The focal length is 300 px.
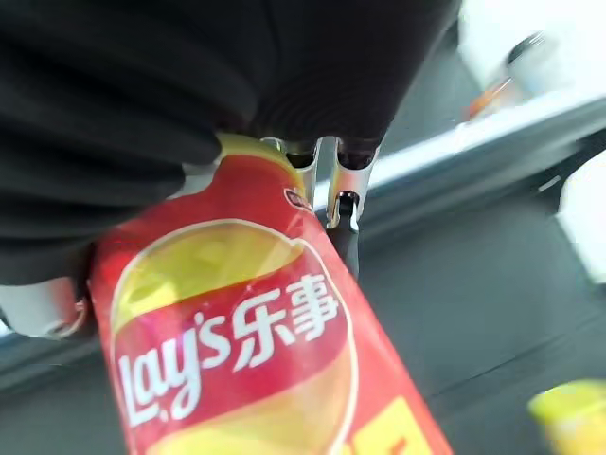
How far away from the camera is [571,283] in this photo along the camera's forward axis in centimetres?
47.6

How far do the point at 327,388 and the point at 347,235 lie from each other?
0.068 metres

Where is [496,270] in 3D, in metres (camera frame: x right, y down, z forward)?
(0.341, 0.046, 0.492)

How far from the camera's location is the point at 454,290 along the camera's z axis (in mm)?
494

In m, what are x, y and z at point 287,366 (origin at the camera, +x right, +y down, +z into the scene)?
(0.000, 0.028, 0.067)

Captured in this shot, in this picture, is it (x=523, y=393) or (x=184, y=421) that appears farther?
(x=523, y=393)

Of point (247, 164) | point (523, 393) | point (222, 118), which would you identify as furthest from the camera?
point (523, 393)

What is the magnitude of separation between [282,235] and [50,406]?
2.193 ft

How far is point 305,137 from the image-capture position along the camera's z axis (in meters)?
0.087

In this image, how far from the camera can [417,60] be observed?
0.060m

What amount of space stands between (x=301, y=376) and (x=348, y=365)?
0.039 ft

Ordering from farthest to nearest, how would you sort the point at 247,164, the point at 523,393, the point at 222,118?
1. the point at 523,393
2. the point at 247,164
3. the point at 222,118

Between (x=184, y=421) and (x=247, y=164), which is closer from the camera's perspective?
(x=184, y=421)

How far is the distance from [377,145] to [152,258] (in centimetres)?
8.0

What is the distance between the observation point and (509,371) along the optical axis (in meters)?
0.465

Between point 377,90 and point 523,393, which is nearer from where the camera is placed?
point 377,90

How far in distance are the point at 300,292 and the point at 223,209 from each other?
2.9 cm

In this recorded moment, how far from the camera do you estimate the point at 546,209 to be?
0.495 meters

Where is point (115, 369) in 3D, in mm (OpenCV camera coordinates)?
(-41, 30, 71)

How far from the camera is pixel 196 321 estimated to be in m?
0.068

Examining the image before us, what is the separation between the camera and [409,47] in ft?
0.182

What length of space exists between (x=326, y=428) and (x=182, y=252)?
52 mm

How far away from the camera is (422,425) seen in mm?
70
